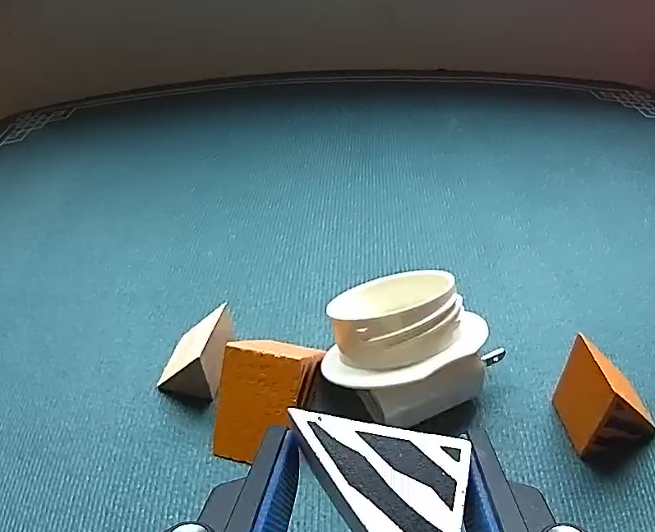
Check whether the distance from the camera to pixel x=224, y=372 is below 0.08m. No
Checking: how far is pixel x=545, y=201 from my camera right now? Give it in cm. The camera is 30.3cm from pixel x=545, y=201.
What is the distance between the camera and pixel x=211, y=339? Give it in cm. Somewhere near 19.1cm.
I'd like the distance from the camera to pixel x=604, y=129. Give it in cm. Approximately 39.9cm.
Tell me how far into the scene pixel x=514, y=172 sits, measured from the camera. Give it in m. 0.333m from the camera.
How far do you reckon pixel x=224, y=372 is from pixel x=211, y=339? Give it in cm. The distance is about 1.7cm.
